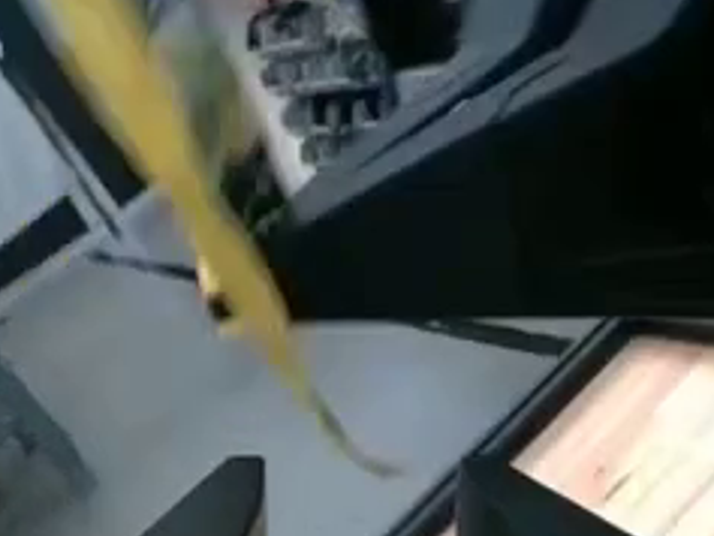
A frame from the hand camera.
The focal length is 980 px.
Question: how far is pixel 7,468 from pixel 480,368 in real life
Use metres. Just the number.
Answer: 1.68

Question: Is the gap between the camera and pixel 161,239 smaller than 3 meters? Reply YES or NO.
Answer: NO

Question: Judging from the image, how far is pixel 206,335 from pixel 405,350, in metres? Just the number.
Answer: 0.96

